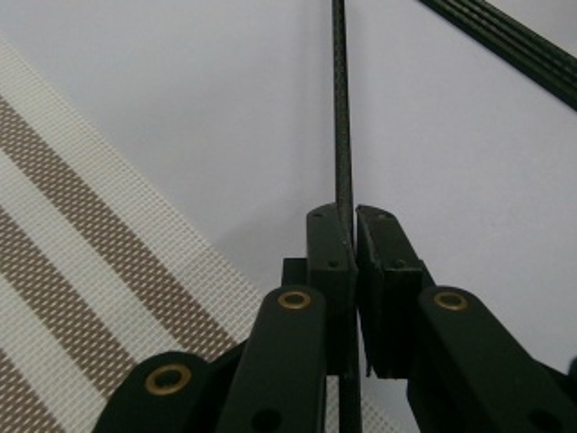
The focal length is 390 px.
**what depth is the surface at (392,139) at
1: 3.1 centimeters
2: 14.4 centimeters
3: 6.6 centimeters
4: 1.4 centimeters**
2: 14.4 centimeters

**I'm trying to figure out if the surface at (29,350) or the rod near (343,109) is closer to the camera. Which?
1: the surface at (29,350)
2: the rod near (343,109)**
1: the surface at (29,350)

**Now determine: the surface at (215,47) or the surface at (276,280), which is farther from the camera?
1: the surface at (276,280)
2: the surface at (215,47)**
2: the surface at (215,47)

**Estimate the distance that separates the surface at (276,280) and the rod near (343,109).
1: 10.2 centimeters
2: 6.4 centimeters**
2: 6.4 centimeters

**Using depth, how far is the surface at (29,350) from the surface at (392,139)?
1: 28.5 centimeters
2: 13.2 centimeters
3: 61.5 centimeters**
2: 13.2 centimeters

**Which has more distance from the camera: the surface at (493,249) or the surface at (543,390)?
1: the surface at (493,249)
2: the surface at (543,390)**
1: the surface at (493,249)

